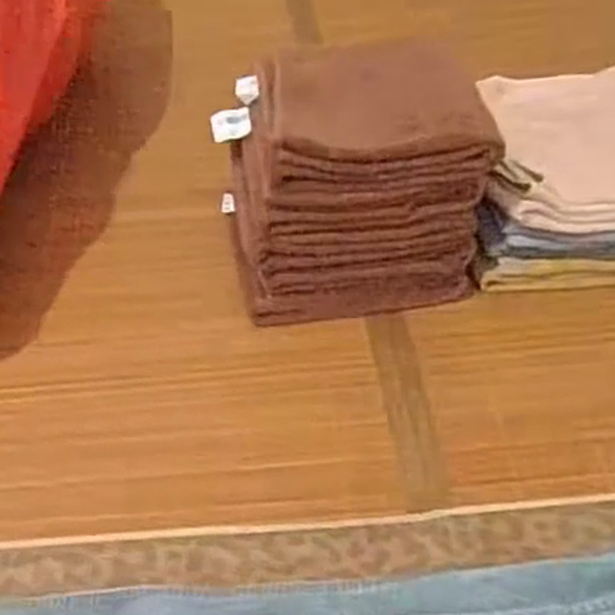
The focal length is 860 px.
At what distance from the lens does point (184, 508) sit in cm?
49.8

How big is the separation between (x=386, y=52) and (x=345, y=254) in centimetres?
15.0

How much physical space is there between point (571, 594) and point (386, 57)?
34.8cm

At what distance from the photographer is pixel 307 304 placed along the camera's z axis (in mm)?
559

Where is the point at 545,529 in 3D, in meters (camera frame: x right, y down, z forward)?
(0.123, 0.115, 0.472)

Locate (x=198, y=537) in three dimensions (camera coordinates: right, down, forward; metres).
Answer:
(-0.060, 0.124, 0.467)

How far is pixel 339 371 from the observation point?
55.1cm

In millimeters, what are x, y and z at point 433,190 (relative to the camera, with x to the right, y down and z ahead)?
(74, -72, 526)

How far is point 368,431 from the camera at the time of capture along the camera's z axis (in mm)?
523

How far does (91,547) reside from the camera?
466 millimetres

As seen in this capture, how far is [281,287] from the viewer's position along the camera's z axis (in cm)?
54.7

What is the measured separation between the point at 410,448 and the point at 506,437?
0.055 meters

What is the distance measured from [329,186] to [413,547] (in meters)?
0.209

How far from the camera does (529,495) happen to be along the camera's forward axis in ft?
1.629

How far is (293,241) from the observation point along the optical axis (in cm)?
53.1

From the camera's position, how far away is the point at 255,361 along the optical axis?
1.852 ft
